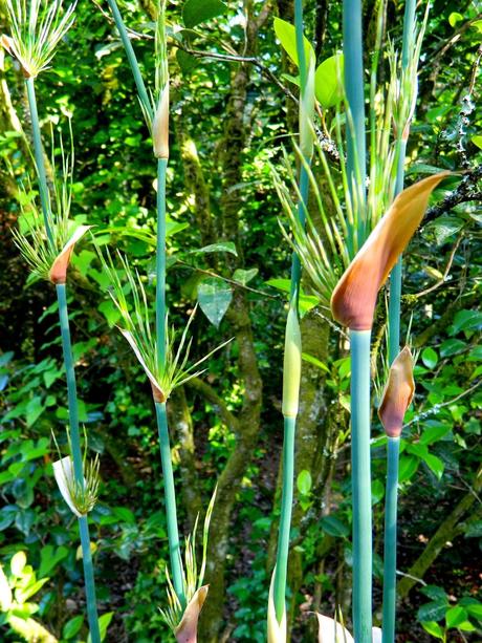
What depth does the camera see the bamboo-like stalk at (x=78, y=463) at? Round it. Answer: 22 in.
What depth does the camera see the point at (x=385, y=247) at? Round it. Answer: 15 in.
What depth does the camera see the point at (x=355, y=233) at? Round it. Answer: 15 in.
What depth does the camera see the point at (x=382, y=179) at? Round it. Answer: 16 in.
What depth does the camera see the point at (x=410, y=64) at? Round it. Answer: 17 in.
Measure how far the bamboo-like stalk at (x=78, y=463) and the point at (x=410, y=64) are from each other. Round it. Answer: 12 in.
